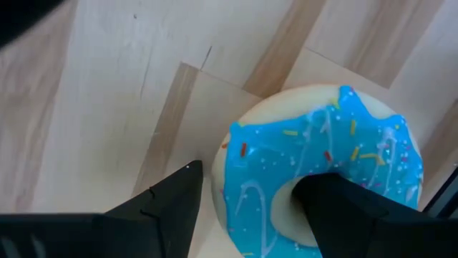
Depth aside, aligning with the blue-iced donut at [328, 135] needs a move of 23 millimeters to the right and 27 millimeters up.
